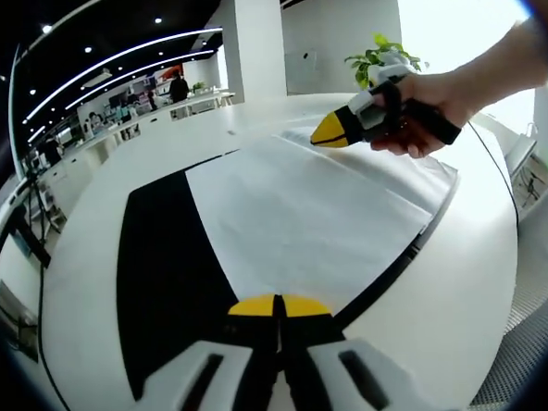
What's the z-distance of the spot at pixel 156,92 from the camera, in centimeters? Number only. 354.7
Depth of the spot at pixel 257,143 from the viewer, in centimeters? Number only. 34.8
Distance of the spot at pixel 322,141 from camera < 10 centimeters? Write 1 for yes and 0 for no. 0
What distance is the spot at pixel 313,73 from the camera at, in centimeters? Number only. 273.3
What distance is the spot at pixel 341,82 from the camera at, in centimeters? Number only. 242.2
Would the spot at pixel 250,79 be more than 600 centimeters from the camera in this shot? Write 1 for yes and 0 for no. 0
